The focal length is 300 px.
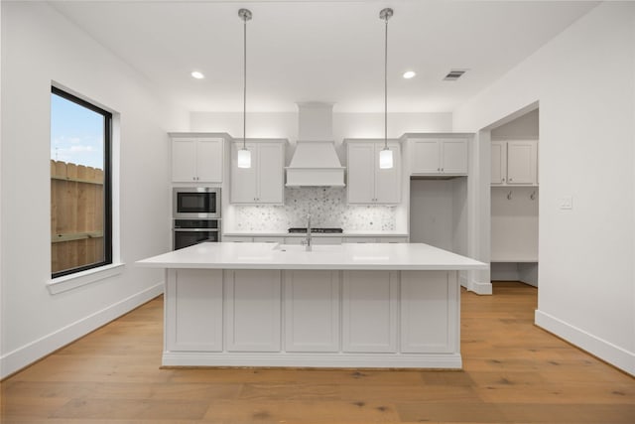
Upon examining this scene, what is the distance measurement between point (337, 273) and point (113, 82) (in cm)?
325

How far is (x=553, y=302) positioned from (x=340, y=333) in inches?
90.5

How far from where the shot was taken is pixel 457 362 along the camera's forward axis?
236 centimetres

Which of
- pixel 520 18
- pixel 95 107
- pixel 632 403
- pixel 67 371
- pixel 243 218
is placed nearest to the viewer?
pixel 632 403

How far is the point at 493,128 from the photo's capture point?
14.7 ft

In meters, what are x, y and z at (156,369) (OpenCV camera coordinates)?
(-1.24, 1.21, 2.33)

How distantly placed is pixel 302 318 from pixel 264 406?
25.7 inches

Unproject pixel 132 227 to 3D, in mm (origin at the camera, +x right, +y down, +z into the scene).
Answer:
(-2271, 195, 3738)

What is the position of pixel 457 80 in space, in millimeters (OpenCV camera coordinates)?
(1858, -1733, 4031)

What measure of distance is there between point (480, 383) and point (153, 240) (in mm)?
4081

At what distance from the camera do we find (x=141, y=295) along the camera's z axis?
12.8 feet

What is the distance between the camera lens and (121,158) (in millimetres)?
3523

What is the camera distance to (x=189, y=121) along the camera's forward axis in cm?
529

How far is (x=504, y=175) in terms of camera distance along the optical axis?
472 centimetres

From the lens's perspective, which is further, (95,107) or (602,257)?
(95,107)

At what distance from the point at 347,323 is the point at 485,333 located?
5.41 feet

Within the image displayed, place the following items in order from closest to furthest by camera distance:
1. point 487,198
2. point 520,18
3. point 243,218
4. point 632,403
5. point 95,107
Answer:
point 632,403, point 520,18, point 95,107, point 487,198, point 243,218

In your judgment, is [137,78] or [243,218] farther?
[243,218]

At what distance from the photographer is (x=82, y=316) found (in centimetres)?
295

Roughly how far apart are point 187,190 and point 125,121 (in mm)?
1333

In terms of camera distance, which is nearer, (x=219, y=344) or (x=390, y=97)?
(x=219, y=344)

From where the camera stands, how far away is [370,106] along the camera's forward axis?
4992 mm

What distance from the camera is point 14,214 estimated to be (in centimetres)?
227
